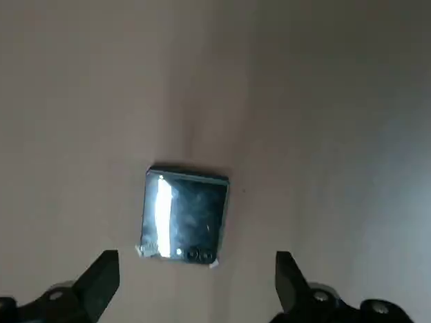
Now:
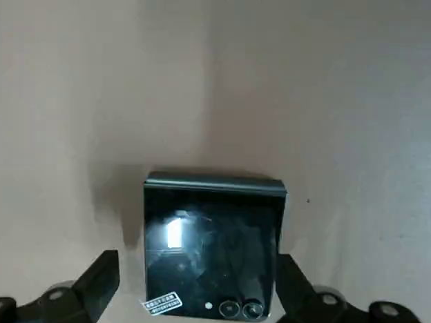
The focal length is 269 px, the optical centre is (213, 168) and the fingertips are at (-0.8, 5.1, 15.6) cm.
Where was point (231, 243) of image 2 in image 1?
[196, 213]
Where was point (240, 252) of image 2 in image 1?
[200, 218]
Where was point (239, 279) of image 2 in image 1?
[199, 235]
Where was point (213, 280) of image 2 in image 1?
[183, 235]
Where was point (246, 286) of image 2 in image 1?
[203, 240]
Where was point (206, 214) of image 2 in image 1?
[182, 194]
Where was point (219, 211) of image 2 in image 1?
[190, 193]
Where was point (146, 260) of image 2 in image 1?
[143, 221]
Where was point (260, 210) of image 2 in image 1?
[213, 193]
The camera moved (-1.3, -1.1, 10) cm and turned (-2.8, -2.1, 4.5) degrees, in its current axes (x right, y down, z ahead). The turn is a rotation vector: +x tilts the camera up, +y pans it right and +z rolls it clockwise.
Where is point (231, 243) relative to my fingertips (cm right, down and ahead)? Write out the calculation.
In image 1: (196, 213)
Lens distortion: small
Without the rotation = (196, 213) rotated by (2.8, 2.1, -4.5) degrees = (209, 200)
Shift in y = 200 - 243 = -43 px
Pixels from centre = 200 - 168 = 32 px
Depth = (focal length * move down - pixels from centre * move ahead) / shift = (269 * (-1.1) - 32 * 10) / (-43) = (-295.9 - 320) / (-43) = -615.9 / (-43) = 14.3 cm
Right of the camera = (x - centre x) * depth / focal length = (231 - 213) * 14.3 / 269 = 1.0 cm
Down from the camera = (y - centre y) * depth / focal length = (243 - 168) * 14.3 / 269 = 4.0 cm
From the fingertips = (right, down, depth) - fingertips = (1.0, 4.0, 14.3) - (-0.8, 5.1, 15.6) = (1.8, -1.1, -1.3) cm
Between the fingers? maybe
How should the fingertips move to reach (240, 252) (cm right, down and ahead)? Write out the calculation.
In image 1: (200, 218)
Lens distortion: small
Without the rotation = (200, 218) rotated by (2.8, 2.1, -4.5) degrees = (213, 205)
Shift in y = 205 - 252 = -47 px
Pixels from centre = 205 - 168 = 37 px
Depth = (focal length * move down - pixels from centre * move ahead) / shift = (269 * (-1.1) - 37 * 10) / (-47) = (-295.9 - 370) / (-47) = -665.9 / (-47) = 14.2 cm
Right of the camera = (x - centre x) * depth / focal length = (240 - 213) * 14.2 / 269 = 1.4 cm
Down from the camera = (y - centre y) * depth / focal length = (252 - 168) * 14.2 / 269 = 4.4 cm
From the fingertips = (right, down, depth) - fingertips = (1.4, 4.4, 14.2) - (-0.8, 5.1, 15.6) = (2.2, -0.7, -1.4) cm
Between the fingers? maybe
